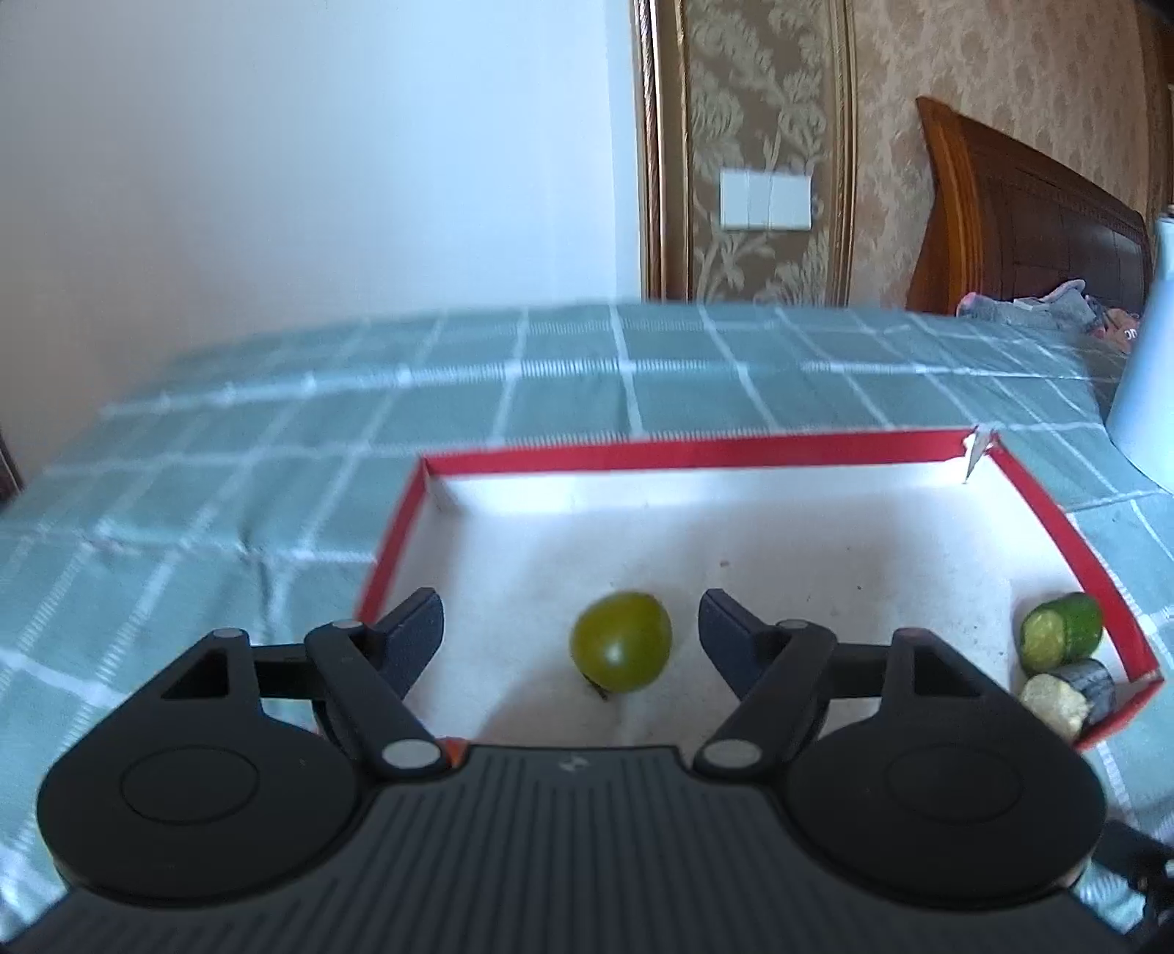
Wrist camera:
Hey, can you tell me if the green tomato at pixel (622,652) is wider than 1.7 cm? Answer yes or no.
yes
Judging by the image, which way, down or up, should the red box at pixel (734,450) go to reach the green tomato at pixel (622,652)?
down
Does the green tomato at pixel (622,652) have to move farther from or closer to the camera to get to the red box at pixel (734,450)?
farther
